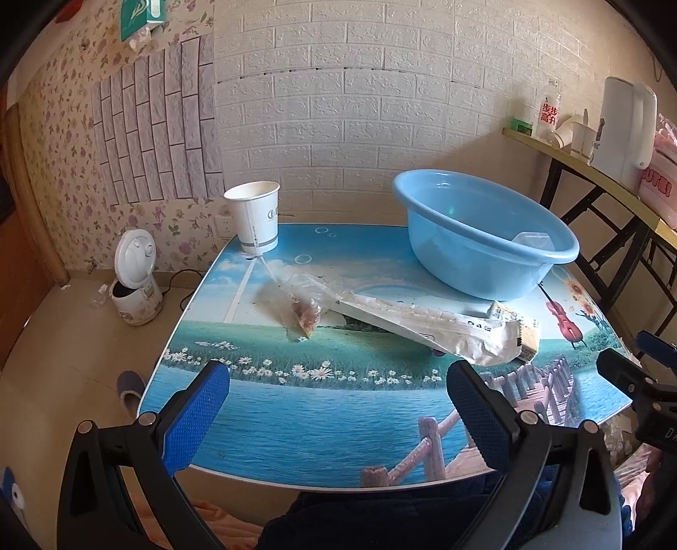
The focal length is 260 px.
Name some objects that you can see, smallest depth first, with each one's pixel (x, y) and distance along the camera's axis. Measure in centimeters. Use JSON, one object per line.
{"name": "white plastic package", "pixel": [481, 342], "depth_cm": 17.9}
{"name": "blue plastic basin", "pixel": [462, 227], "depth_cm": 19.7}
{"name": "clear plastic bag", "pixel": [308, 296], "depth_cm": 22.6}
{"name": "white paper cup", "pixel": [253, 206], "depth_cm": 28.8}
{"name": "green box", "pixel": [517, 125], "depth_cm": 51.2}
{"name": "slipper", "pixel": [130, 386], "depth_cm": 61.1}
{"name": "white rice cooker", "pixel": [137, 297], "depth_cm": 80.2}

